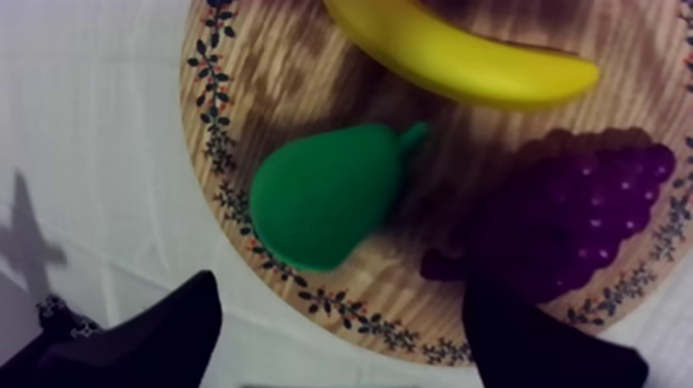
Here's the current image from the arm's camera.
If motion from the pear's position to the grapes near (588, 206)'s position continued one more equal step, would it end up to the right or left of the grapes near (588, 206)? -> Right.
Between the pear and the grapes near (588, 206), which would min() with key set to pixel x return, the grapes near (588, 206) or the pear? -> The pear.
